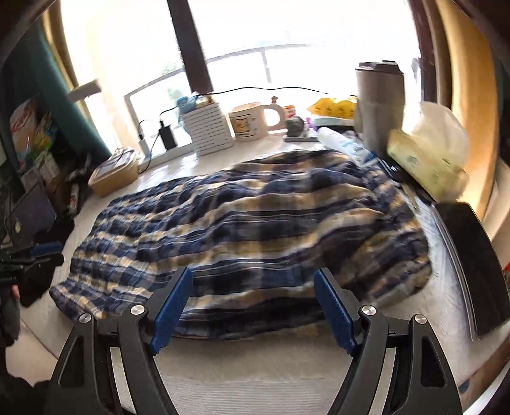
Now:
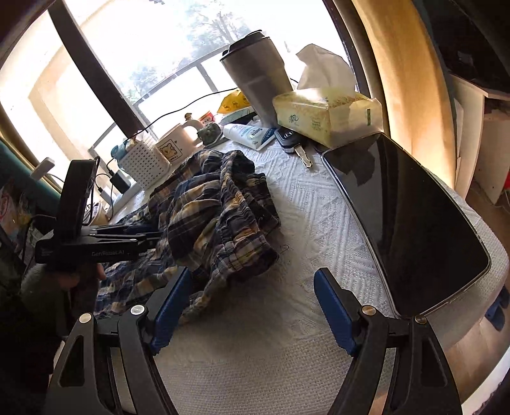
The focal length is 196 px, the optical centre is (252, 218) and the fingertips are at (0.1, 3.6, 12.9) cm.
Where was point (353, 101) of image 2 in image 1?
[460, 171]
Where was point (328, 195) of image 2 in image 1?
[430, 238]
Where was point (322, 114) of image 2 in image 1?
[443, 173]
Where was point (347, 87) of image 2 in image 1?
[459, 157]
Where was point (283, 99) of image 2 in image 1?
[405, 137]
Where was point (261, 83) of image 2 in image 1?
[386, 111]
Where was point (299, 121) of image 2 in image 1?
[418, 166]
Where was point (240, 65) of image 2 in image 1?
[375, 85]
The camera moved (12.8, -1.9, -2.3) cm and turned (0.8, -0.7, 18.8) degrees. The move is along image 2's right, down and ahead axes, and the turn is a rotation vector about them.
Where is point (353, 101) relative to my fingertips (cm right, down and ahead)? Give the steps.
Match in image 1: (460, 171)
Lens distortion: too large to triangulate
Depth by eye ≈ 15.2 cm
Right of the camera ≈ 10.0 cm
Down from the camera ≈ -11.7 cm
Offset = (right, down, depth) - fingertips = (10.0, -11.7, 15.2) - (0.1, 3.6, 12.9) = (9.9, -15.3, 2.3) cm
Would closing now pinch that exact spot? no
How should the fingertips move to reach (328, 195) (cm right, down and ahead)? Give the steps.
Match in image 1: (430, 238)
Lens distortion: too large to triangulate
Depth by eye ≈ 17.1 cm
Right of the camera ≈ 6.9 cm
Down from the camera ≈ -2.2 cm
Offset = (right, down, depth) - fingertips = (6.9, -2.2, 17.1) - (0.1, 3.6, 12.9) = (6.8, -5.8, 4.2) cm
Would closing now pinch that exact spot? no
